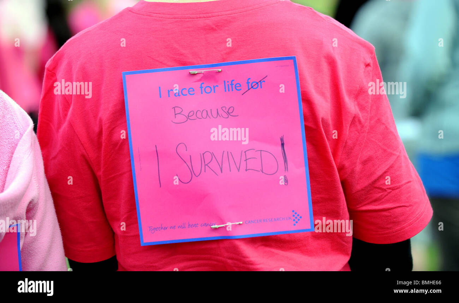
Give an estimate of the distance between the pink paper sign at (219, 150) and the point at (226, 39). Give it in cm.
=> Approximately 12.8 centimetres.
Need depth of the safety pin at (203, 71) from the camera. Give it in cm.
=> 64.6 centimetres.
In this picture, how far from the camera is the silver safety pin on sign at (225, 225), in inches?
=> The depth is 26.1 inches.
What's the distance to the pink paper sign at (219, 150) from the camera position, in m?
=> The pink paper sign at (219, 150) sits about 0.663 metres away.
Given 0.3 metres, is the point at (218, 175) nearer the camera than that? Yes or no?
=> no
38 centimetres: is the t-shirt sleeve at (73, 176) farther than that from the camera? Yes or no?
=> yes
